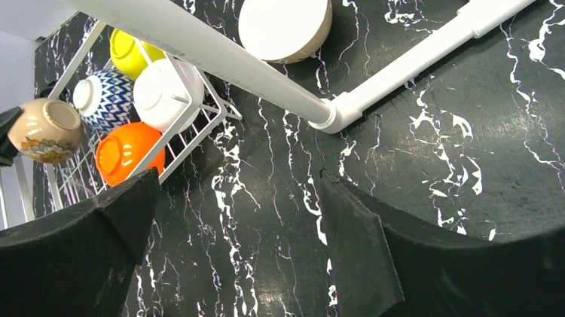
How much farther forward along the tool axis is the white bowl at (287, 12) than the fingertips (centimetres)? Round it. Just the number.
28
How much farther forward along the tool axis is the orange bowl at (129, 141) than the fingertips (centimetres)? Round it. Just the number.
21
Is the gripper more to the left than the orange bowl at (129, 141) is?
no
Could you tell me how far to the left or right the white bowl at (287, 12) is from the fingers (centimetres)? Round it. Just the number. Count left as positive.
-5
